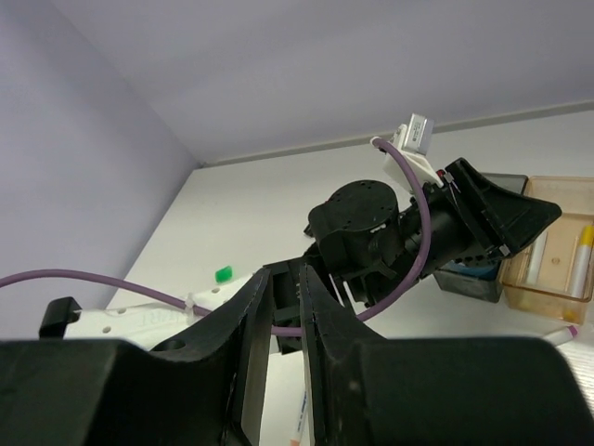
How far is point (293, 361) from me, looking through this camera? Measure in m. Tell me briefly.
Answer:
The camera sees point (293, 361) at a depth of 0.525 metres.
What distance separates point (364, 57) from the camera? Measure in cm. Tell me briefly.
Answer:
The distance from the camera to point (364, 57) is 65.2 centimetres.
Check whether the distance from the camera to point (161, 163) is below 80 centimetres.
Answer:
no
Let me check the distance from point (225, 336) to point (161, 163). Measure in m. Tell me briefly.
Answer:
Measured point to point, point (225, 336) and point (161, 163) are 0.998 metres apart.
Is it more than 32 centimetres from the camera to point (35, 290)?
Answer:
yes
